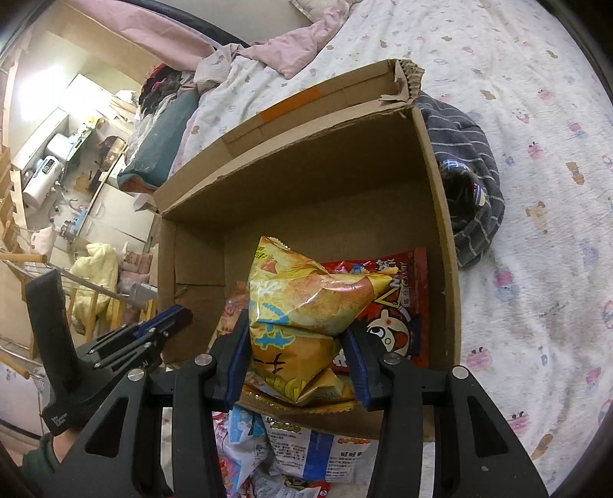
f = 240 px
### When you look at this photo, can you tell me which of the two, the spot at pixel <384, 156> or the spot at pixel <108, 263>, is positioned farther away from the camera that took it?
the spot at pixel <108, 263>

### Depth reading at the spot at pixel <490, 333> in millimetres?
136 millimeters

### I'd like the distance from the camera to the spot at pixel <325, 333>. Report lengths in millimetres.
94 millimeters

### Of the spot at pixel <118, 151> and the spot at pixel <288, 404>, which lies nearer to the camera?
the spot at pixel <288, 404>

